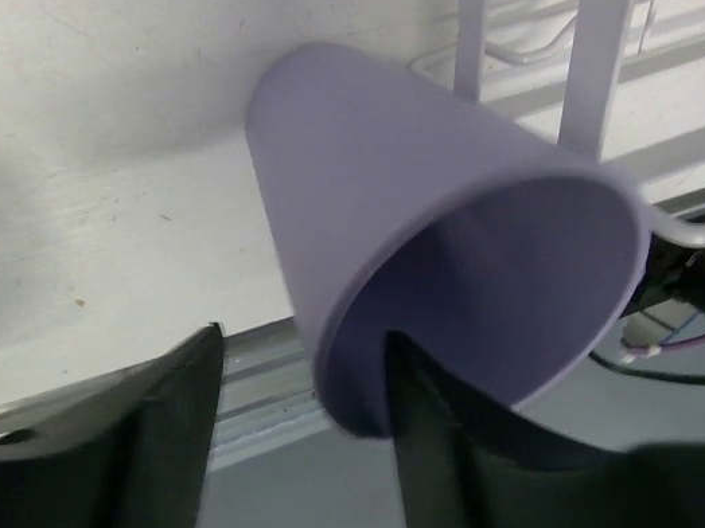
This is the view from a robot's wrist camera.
Question: Need the closer of the spot at pixel x=685, y=108 and the spot at pixel x=631, y=7 to the camera.
Answer: The spot at pixel x=631, y=7.

Question: Am I right that the spot at pixel x=184, y=409 is closer to the camera than the spot at pixel x=120, y=239, or not?
Answer: Yes.

Question: Compute the depth of the spot at pixel x=326, y=329 in camera coordinates.
Answer: 10.6 centimeters.

Question: please estimate depth for the spot at pixel x=287, y=122
Answer: 16.1 centimeters.

Question: Work out how far the spot at pixel x=326, y=329 is from the spot at pixel x=41, y=249.
Answer: 15.1 centimeters.

Question: From the camera, how far is the spot at pixel x=41, y=249?
Answer: 20.0 centimeters.

Question: Find the real distance, not the image one, between the spot at pixel x=120, y=239 and the spot at pixel x=631, y=7.
Answer: 18.8 centimeters.

